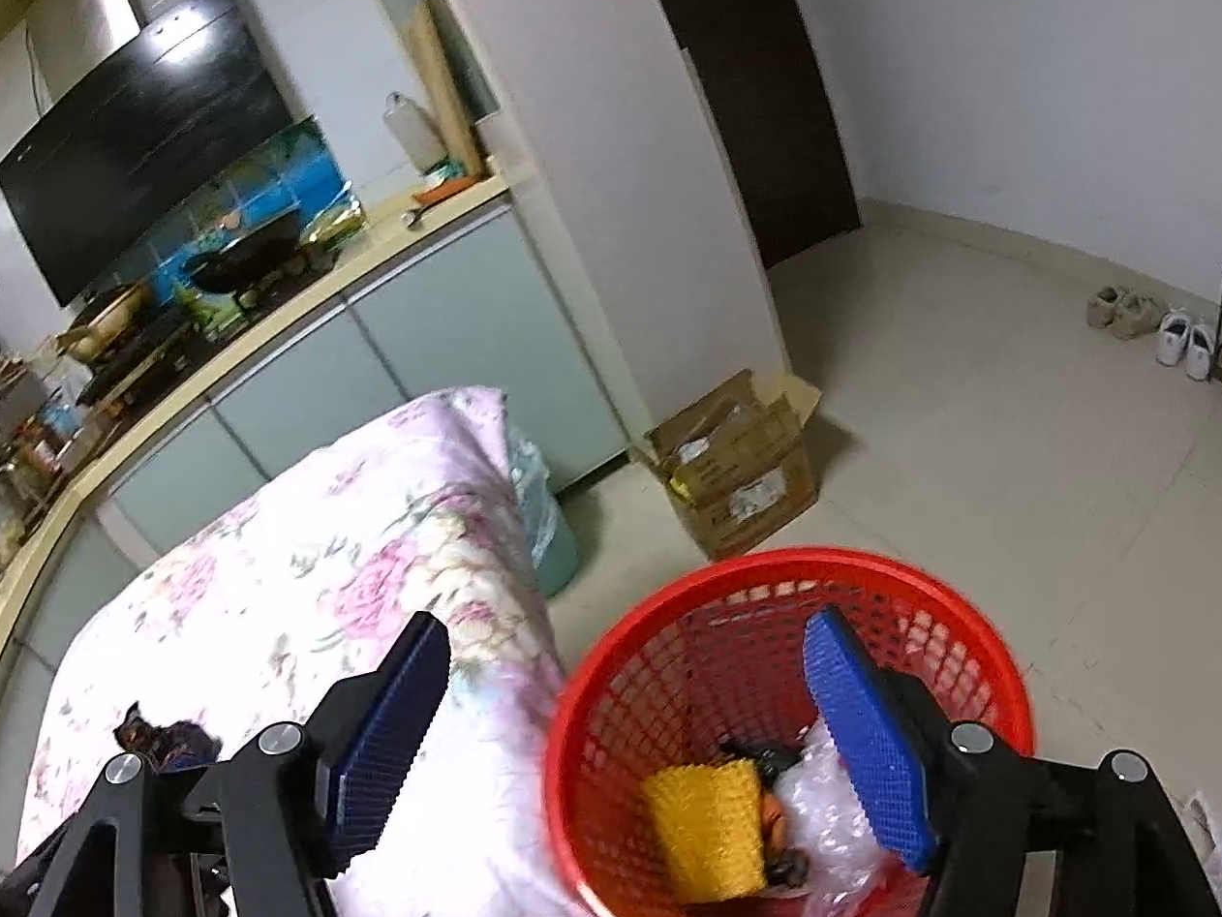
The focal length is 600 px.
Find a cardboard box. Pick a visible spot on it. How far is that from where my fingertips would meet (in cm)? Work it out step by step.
Where the fingertips would meet: pixel (631, 635), depth ≈ 12.9 cm
Cardboard box: pixel (731, 461), depth ≈ 105.0 cm
Forward = object depth - fingertip depth = 105.0 - 12.9 = 92.1 cm
Right of the fingertips ≈ 18.5 cm
Down from the fingertips ≈ -5.4 cm
Straight-line distance = sqrt(forward^2 + right^2 + down^2) = sqrt(92.1^2 + 18.5^2 + (-5.4)^2) = 94.1 cm
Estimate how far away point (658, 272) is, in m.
0.994
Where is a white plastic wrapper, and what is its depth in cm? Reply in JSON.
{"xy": [828, 824], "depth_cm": 26.5}
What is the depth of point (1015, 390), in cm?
117.3
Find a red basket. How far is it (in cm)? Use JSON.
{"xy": [699, 662], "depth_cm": 30.6}
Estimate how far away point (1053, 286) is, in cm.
138.1
